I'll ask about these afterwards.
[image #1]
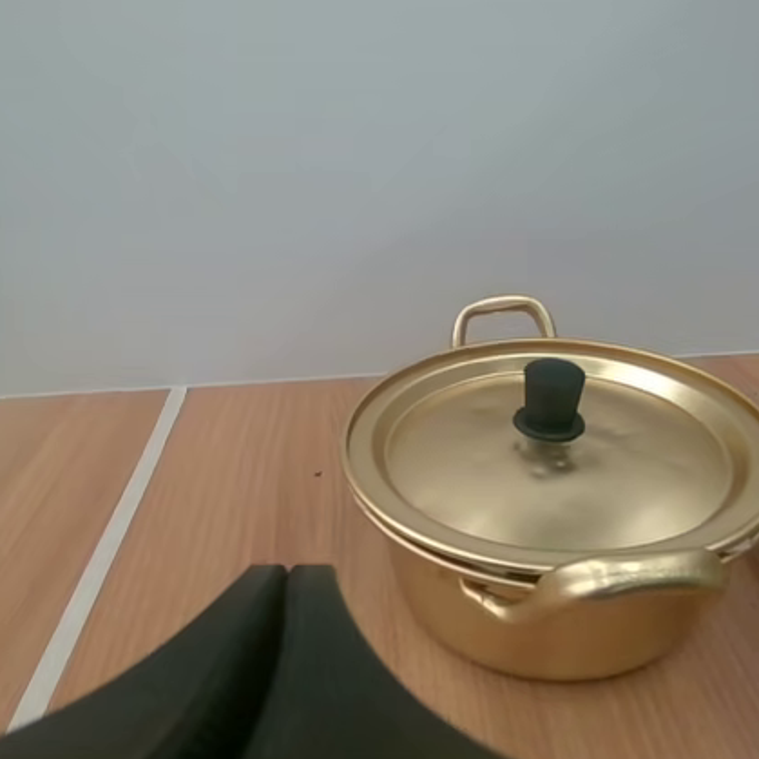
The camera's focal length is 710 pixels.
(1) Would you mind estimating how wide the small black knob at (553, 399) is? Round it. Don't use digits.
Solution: two centimetres
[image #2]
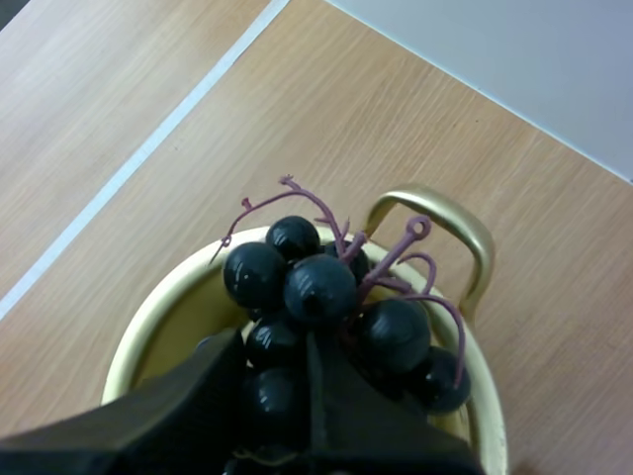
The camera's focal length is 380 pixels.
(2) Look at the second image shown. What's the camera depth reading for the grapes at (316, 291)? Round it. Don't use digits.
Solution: eleven centimetres
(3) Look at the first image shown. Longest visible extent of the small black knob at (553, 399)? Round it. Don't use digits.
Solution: three centimetres
